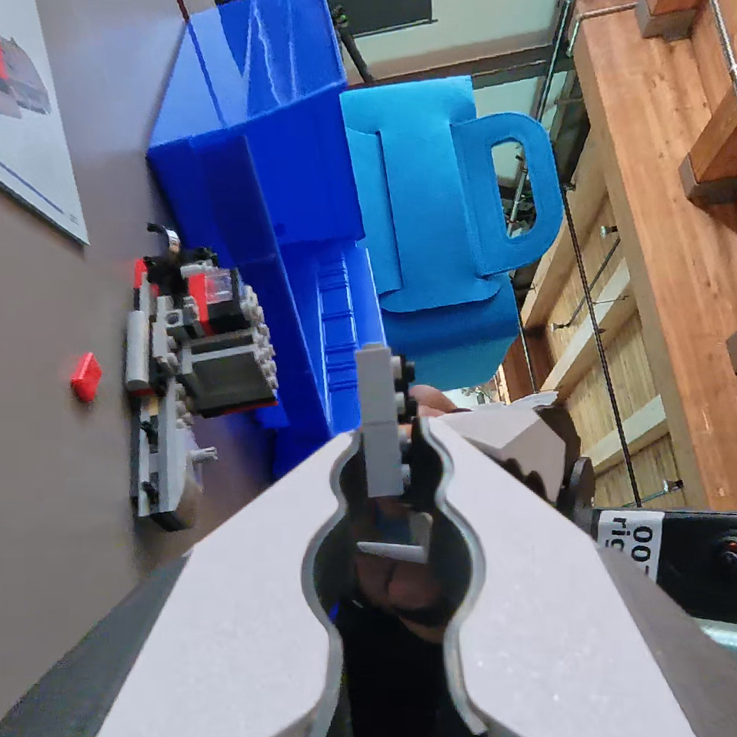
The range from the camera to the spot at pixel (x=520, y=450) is 7 inches.
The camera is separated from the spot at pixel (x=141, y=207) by 12 inches.
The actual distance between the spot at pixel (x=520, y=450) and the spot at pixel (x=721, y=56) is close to 203 inches.
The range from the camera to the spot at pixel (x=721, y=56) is 174 inches.
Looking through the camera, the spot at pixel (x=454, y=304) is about 28 inches away.
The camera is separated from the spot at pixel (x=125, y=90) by 13 inches.
